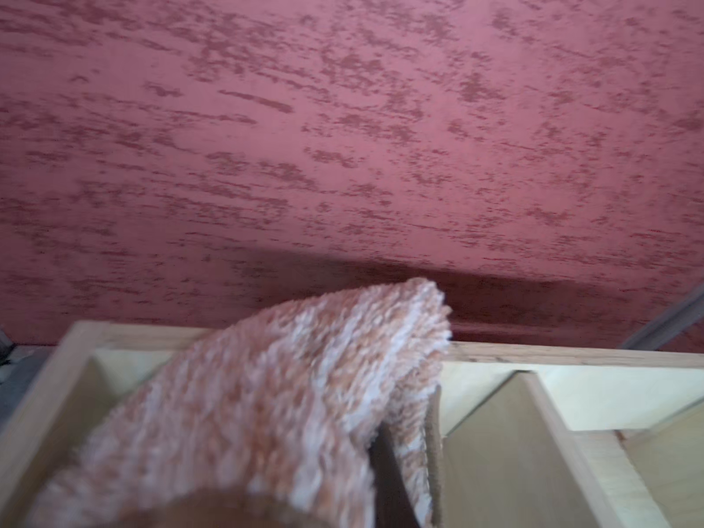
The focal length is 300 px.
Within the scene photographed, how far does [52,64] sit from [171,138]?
0.299 feet

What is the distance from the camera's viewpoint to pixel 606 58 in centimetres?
28.2

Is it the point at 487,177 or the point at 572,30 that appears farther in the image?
the point at 487,177

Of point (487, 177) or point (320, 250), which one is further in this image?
point (320, 250)

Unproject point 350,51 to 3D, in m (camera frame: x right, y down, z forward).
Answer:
(-0.001, -0.174, 0.259)

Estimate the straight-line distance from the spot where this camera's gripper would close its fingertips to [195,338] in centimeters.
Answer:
7.3

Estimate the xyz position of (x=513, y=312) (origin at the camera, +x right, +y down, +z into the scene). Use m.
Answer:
(0.307, 0.086, 0.557)

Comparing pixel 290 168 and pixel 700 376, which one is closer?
pixel 700 376

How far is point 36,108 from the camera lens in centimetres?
26.7

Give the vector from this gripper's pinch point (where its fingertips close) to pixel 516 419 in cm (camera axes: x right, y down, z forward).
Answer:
(7.8, 2.2, 4.9)

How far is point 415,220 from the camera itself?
0.390 metres

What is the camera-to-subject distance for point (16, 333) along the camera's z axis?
1.475 ft

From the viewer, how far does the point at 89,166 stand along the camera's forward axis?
0.996ft

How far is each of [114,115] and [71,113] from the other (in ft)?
0.114

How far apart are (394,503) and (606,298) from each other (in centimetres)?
69.8

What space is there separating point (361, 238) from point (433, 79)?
0.190 m

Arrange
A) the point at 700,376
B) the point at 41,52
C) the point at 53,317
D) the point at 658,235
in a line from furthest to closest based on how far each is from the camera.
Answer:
the point at 658,235
the point at 53,317
the point at 41,52
the point at 700,376

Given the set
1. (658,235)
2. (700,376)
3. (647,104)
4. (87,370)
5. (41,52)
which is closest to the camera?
(87,370)

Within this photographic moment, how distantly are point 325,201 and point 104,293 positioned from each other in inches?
13.06

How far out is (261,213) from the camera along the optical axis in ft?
1.175

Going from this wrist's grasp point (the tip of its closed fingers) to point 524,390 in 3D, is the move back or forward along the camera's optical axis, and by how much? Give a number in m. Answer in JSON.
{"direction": "forward", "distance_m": 0.047}

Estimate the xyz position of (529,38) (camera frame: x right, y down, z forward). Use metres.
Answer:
(0.162, -0.193, 0.264)

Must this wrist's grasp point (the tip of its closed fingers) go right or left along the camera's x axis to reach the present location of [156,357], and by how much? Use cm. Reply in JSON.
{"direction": "left", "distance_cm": 7.6}

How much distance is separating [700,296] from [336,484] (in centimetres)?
86.8

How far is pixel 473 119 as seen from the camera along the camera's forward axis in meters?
0.309

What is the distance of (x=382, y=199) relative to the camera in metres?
0.363

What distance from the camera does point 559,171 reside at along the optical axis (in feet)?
1.190
